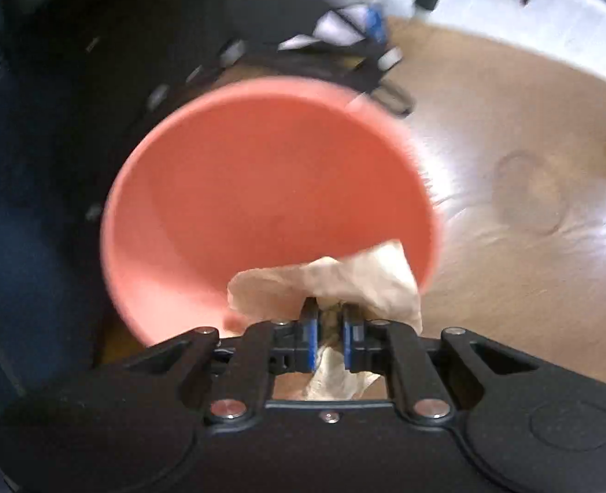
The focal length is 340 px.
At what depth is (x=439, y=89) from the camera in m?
0.286

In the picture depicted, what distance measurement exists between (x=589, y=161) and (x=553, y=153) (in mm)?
51

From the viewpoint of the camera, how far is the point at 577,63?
4.007ft

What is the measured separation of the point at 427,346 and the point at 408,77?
28.8 centimetres

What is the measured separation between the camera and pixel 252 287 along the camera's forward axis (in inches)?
5.53

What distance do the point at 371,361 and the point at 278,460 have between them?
5.7 cm

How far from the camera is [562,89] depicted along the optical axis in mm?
283

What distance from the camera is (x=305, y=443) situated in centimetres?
4.9

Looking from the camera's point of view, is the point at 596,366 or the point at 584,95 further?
the point at 584,95

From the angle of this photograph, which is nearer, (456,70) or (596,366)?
(596,366)

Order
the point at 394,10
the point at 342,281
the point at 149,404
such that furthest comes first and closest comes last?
the point at 394,10 > the point at 342,281 > the point at 149,404

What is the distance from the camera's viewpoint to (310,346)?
0.324ft

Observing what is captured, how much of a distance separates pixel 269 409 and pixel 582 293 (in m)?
0.282

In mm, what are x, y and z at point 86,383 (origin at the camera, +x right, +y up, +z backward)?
(-46, -29, -58)

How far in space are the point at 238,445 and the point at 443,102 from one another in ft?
1.041

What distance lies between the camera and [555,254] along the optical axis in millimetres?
228

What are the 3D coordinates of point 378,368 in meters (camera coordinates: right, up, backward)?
(0.022, -0.036, -0.097)

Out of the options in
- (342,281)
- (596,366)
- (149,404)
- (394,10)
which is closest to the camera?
(149,404)

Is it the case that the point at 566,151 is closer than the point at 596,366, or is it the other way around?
the point at 596,366

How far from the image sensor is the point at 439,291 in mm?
229

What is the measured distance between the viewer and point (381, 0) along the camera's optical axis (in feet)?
4.594

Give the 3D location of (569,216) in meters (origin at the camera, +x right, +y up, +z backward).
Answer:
(0.233, 0.023, -0.236)

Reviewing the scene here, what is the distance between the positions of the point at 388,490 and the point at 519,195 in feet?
0.916
